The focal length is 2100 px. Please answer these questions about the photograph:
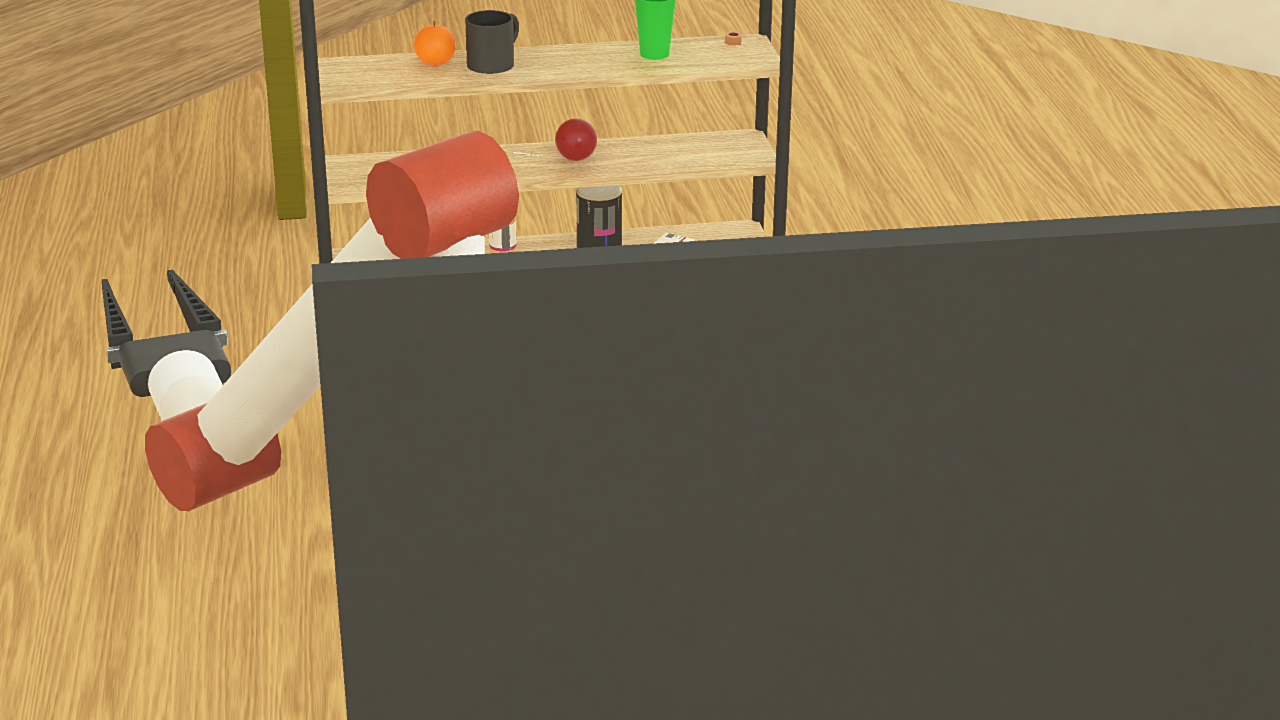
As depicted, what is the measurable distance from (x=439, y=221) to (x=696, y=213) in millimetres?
2901

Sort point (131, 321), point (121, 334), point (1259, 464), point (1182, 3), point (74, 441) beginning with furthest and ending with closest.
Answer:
point (1182, 3) → point (131, 321) → point (74, 441) → point (121, 334) → point (1259, 464)

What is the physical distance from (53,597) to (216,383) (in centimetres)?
155.5

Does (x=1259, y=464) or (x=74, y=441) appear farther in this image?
(x=74, y=441)

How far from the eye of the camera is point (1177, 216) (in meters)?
1.094

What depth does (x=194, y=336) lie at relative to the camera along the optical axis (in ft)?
5.977

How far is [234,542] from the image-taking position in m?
3.295

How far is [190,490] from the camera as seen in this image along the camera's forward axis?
65.21 inches

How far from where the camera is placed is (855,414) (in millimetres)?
1107

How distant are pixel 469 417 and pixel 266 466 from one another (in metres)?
0.659

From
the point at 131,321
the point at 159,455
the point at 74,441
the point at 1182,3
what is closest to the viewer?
the point at 159,455

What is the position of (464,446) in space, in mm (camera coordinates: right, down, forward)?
(-90, 45, 1081)

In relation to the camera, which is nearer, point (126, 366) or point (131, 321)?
point (126, 366)

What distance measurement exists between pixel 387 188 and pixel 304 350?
0.547 ft

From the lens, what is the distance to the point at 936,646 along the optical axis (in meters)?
1.193

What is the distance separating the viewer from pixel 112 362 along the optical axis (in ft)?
5.949

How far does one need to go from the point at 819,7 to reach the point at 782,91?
7.373 ft

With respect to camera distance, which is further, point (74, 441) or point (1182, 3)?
point (1182, 3)

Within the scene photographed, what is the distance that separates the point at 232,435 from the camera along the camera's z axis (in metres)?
1.644

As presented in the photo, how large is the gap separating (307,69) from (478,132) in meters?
1.648

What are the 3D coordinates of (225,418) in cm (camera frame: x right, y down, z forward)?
(-32.4, 4.6, 163.9)

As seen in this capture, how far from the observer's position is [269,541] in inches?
129.83

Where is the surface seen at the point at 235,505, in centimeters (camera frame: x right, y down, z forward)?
(-65.3, 23.5, 338.6)
